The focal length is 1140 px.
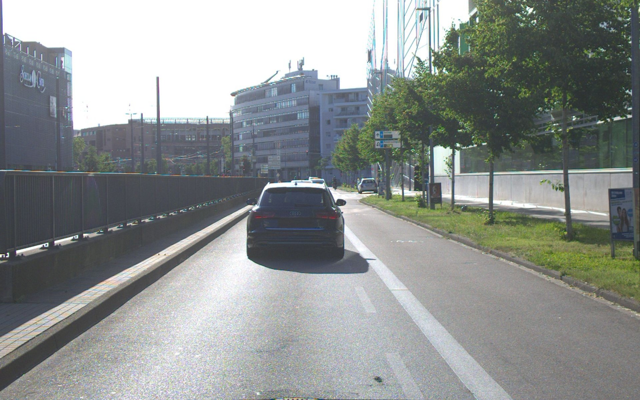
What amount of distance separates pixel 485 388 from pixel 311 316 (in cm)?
438

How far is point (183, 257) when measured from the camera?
19548mm

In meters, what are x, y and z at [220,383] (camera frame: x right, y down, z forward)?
(-0.72, 1.39, 8.51)

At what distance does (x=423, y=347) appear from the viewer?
407 inches

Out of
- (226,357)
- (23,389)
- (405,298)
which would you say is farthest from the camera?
(405,298)

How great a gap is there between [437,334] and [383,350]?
3.59 ft

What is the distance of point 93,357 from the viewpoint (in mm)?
9794

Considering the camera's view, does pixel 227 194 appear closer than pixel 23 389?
No

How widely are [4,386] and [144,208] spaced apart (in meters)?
14.5

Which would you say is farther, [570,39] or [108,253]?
[570,39]

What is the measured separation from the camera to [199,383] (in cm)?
869

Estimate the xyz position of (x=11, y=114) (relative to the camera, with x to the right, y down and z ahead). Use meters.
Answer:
(-11.84, -3.15, 44.17)

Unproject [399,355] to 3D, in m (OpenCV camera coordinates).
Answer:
(0.70, 1.37, 9.87)

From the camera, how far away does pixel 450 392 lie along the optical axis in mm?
8178

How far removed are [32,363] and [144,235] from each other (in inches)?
492

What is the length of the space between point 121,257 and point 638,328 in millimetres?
9590

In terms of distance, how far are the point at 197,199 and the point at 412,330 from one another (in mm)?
21769

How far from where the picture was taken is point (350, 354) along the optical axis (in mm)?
9977

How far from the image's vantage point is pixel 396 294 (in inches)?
579

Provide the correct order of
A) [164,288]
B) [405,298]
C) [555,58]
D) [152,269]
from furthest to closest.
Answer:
[555,58]
[152,269]
[164,288]
[405,298]

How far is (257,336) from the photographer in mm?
11121

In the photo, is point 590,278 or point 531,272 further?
point 531,272

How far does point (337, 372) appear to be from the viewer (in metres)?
8.96
